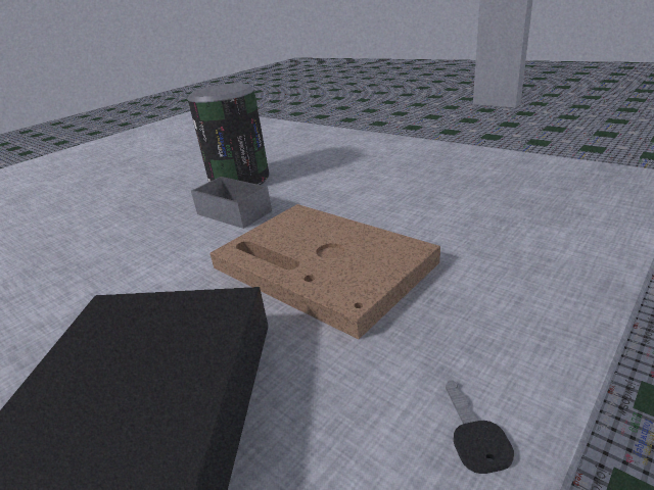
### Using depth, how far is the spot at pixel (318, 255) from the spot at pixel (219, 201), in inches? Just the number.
5.5

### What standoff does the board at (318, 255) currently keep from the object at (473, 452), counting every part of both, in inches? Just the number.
2.5

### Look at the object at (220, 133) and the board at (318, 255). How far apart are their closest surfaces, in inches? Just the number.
4.1

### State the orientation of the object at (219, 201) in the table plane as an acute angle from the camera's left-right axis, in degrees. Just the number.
37

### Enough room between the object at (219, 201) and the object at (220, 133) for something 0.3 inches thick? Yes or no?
Yes

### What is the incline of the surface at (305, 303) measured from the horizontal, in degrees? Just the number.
89

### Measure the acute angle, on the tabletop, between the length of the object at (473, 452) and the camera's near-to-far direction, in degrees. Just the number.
5

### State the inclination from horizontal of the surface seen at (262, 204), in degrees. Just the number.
90

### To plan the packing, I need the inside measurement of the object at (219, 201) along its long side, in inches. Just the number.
2.6

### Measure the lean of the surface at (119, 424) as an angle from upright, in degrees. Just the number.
90

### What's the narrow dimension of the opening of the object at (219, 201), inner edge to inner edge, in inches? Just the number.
1.5

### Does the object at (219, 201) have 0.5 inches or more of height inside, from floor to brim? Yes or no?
Yes

